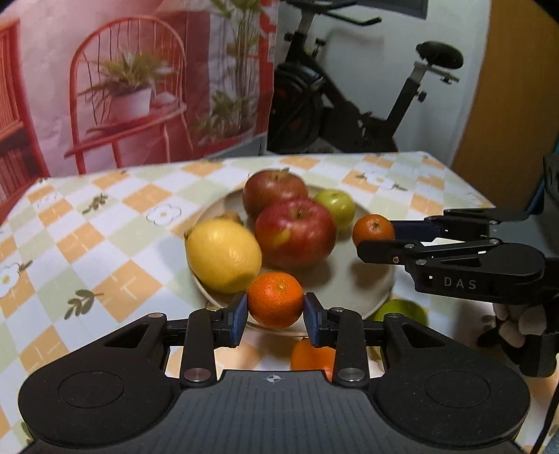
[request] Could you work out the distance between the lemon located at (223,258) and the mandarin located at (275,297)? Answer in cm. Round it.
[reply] Approximately 6 cm.
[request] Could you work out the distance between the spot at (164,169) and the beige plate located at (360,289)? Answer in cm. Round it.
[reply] Approximately 33 cm.
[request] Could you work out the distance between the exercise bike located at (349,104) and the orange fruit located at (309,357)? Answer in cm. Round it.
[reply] Approximately 106 cm.
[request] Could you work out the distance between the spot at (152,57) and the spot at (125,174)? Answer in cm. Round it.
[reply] Approximately 51 cm.
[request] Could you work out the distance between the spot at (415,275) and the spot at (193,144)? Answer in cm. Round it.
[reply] Approximately 96 cm.
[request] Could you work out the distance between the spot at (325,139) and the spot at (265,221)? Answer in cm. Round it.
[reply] Approximately 120 cm.
